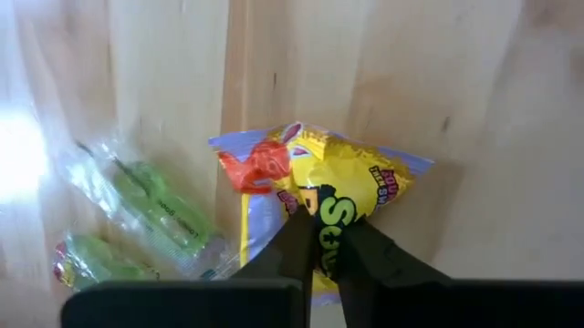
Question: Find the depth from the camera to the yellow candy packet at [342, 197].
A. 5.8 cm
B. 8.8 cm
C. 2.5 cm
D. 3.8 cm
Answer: B

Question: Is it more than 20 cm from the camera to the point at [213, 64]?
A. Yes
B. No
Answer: B

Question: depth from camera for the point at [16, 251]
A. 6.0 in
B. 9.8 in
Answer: A

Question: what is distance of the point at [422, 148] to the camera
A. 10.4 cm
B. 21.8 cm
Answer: A

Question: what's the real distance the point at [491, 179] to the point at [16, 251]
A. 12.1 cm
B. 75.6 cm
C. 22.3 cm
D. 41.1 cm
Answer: C

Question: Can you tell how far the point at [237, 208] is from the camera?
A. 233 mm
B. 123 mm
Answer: B

